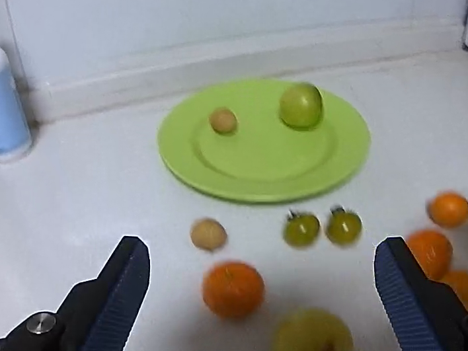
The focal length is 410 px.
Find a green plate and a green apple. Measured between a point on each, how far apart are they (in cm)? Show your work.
Green plate: at (201, 166), depth ~ 38.9 cm
Green apple: at (301, 105), depth ~ 43.1 cm
Difference in the image plane ~ 11.8 cm
Depth difference = 43.1 - 38.9 = 4.2 cm
Straight-line distance = sqrt(difference in the image plane**2 + depth difference**2) = sqrt(11.8**2 + 4.2**2) = 12.5 cm
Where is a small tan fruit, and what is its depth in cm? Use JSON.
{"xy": [224, 121], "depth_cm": 43.6}
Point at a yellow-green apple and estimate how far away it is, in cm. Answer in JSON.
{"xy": [311, 345], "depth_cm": 20.4}
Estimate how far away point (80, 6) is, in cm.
43.7
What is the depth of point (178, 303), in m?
0.28
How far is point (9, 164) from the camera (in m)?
0.41
